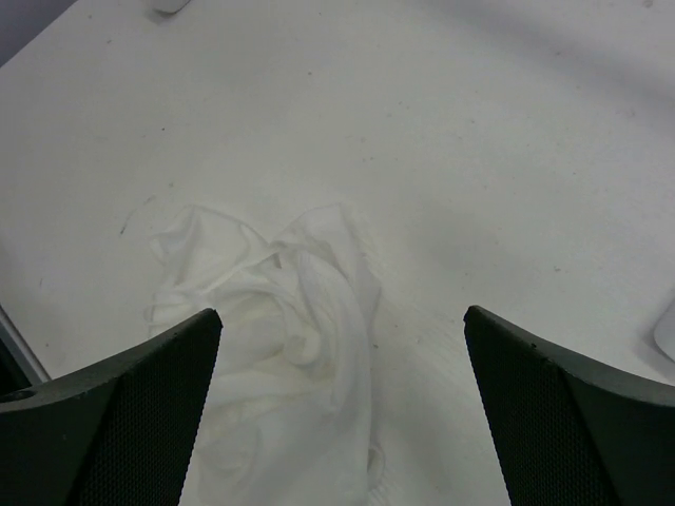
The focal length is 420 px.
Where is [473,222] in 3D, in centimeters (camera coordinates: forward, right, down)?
(29.7, 9.1, -2.6)

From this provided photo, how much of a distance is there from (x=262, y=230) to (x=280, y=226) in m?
0.015

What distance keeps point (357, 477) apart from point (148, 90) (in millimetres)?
377

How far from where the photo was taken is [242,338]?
0.872ft

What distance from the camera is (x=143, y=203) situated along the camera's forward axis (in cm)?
34.9

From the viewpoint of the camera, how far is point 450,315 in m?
0.280

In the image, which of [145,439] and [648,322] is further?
[648,322]

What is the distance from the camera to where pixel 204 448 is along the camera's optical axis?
0.281 metres

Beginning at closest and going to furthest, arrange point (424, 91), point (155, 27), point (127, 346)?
point (127, 346) < point (424, 91) < point (155, 27)

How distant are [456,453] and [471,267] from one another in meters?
0.121

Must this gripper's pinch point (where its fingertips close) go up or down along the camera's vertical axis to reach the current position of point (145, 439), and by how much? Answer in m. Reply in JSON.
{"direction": "down", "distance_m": 0.023}

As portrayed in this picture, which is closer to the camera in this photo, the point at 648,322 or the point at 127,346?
the point at 648,322

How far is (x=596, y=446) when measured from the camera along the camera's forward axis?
73 millimetres

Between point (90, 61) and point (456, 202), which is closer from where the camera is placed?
point (456, 202)

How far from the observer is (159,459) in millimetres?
101

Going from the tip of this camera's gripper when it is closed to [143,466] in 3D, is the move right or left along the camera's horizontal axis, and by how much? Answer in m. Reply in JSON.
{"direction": "left", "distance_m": 0.045}

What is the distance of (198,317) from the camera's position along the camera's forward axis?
133 millimetres

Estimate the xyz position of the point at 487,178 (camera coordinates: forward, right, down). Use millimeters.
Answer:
(305, 104, -60)

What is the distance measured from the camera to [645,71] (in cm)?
30.9

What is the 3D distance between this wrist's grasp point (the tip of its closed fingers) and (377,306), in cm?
14.5

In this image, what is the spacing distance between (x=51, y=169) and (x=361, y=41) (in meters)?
0.306

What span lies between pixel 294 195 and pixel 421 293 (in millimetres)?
125

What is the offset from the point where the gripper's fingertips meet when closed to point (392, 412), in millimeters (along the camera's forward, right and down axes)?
(119, 32, 81)

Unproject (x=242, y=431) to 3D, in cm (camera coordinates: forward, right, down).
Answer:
(28.0, -7.1, 11.7)

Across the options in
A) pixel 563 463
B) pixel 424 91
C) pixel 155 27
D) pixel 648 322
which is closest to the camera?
pixel 563 463

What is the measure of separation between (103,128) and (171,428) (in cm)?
36.9

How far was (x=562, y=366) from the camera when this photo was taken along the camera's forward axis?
0.089m
